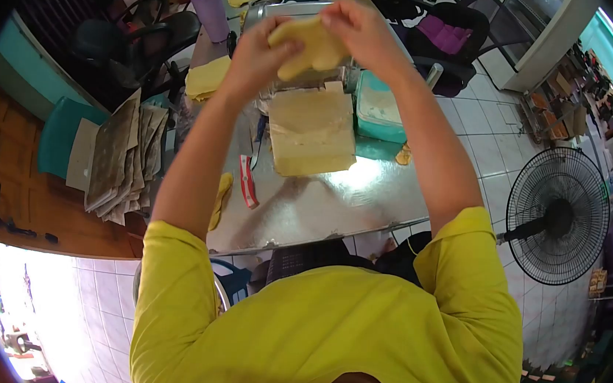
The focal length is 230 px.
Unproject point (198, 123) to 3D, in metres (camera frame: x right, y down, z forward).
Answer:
(-0.126, -0.078, 0.232)

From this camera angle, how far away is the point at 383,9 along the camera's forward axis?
97.3cm

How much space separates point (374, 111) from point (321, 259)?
15.09 inches

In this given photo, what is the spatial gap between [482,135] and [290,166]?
1493 millimetres

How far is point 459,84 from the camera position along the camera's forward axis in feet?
2.48

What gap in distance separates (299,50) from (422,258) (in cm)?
32.7

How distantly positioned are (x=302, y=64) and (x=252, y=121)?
0.802 feet

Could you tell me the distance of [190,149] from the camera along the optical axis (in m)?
0.23

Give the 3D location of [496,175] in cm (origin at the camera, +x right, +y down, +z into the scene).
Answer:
(130.0, -9.9, 113.9)

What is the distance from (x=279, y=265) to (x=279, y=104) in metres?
0.36

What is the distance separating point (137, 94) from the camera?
2.131 ft

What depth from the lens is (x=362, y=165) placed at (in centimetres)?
171.3

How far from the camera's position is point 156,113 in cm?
72.7

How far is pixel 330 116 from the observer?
0.45 metres

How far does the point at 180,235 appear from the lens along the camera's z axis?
24.7 cm

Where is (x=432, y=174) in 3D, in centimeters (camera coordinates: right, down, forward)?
(15.4, -2.1, 24.6)

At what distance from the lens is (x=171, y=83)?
128.2 centimetres

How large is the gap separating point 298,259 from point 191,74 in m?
0.57
